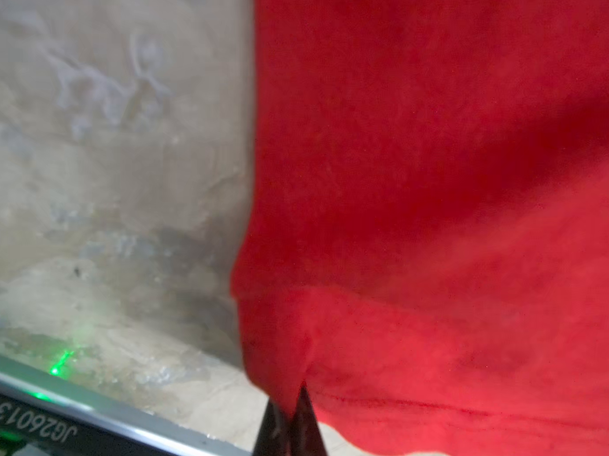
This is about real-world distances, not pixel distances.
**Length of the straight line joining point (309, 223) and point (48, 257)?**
2.7 inches

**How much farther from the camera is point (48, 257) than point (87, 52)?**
0.8 inches

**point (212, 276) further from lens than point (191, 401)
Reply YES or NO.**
NO

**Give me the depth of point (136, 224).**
2.8 inches

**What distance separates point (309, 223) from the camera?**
2.7 inches

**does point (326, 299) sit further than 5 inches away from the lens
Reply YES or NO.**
NO

